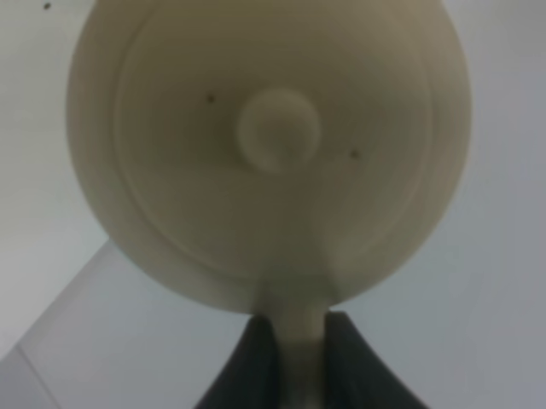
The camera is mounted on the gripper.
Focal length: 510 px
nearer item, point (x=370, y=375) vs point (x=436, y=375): point (x=370, y=375)
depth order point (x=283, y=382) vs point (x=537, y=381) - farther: point (x=537, y=381)
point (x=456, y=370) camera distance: 0.400 m
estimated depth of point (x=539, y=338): 0.387 m
